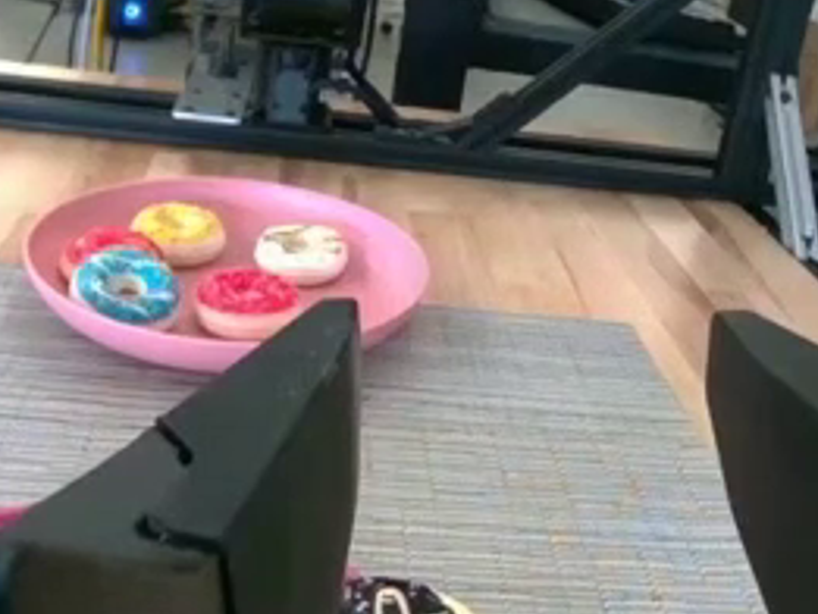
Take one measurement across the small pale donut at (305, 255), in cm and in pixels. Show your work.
Actual size ≈ 4.8 cm
Edges: (255, 256), (346, 256)
Apparent size = 346 - 255 = 91 px
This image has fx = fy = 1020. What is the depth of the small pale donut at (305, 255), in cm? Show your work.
Distance from the camera = focal length * actual size / apparent size = 1020 * 4.8 / 91 = 53.8 cm
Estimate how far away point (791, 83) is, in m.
0.788
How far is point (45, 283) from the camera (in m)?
0.458
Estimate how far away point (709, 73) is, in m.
0.816
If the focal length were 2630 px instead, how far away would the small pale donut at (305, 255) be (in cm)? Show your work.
Distance from the camera = focal length * actual size / apparent size = 2630 * 4.8 / 91 = 138.7 cm
